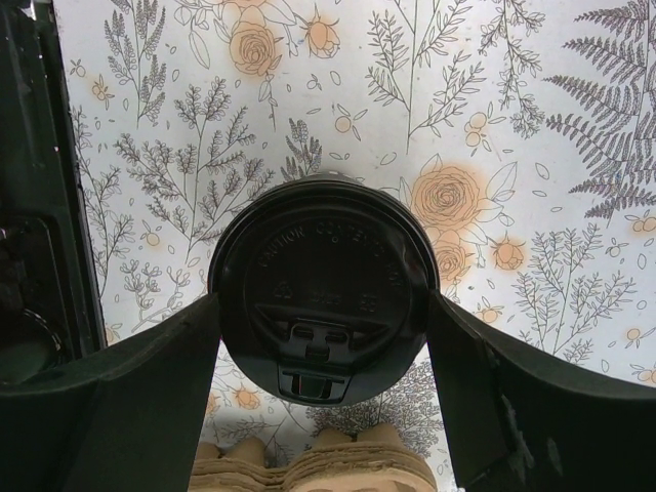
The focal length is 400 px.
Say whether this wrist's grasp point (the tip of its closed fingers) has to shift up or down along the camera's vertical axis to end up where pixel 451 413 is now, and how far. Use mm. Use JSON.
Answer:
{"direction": "down", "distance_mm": 29}

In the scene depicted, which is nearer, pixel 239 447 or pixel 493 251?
pixel 493 251

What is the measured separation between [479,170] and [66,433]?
0.764ft

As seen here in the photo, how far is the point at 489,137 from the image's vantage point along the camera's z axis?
0.759 feet

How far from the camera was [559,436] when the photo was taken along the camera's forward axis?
0.210ft

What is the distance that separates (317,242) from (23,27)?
231 millimetres

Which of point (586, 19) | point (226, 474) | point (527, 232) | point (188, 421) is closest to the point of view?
point (188, 421)

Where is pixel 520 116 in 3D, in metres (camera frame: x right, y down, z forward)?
(0.108, -0.076, 0.226)

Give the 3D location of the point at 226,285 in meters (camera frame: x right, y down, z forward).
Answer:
(-0.038, 0.013, 0.150)

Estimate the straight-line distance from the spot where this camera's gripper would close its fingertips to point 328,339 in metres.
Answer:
0.016

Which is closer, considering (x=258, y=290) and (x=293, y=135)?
(x=258, y=290)

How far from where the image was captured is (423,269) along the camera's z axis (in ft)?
0.477

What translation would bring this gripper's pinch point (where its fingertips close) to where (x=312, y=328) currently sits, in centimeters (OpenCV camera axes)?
(-0.5, 1.0, 0.3)

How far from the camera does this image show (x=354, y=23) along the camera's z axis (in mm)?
216

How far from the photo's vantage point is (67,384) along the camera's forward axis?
0.222 feet

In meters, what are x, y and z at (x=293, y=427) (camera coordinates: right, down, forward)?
(-0.028, 0.143, 0.324)

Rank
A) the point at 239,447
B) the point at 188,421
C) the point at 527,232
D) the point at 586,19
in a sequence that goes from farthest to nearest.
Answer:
the point at 239,447 → the point at 527,232 → the point at 586,19 → the point at 188,421

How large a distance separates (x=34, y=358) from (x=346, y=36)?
29.1cm

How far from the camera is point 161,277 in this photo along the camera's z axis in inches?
11.13

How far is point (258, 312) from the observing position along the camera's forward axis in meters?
0.152

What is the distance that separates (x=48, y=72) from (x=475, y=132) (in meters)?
0.255

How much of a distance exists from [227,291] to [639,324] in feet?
0.900

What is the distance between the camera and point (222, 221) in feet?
0.863

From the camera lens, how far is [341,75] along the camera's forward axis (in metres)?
0.226

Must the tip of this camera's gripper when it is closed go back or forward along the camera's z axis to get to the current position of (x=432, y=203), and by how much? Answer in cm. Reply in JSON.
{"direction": "forward", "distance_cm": 9.9}

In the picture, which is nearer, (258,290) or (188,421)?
(188,421)
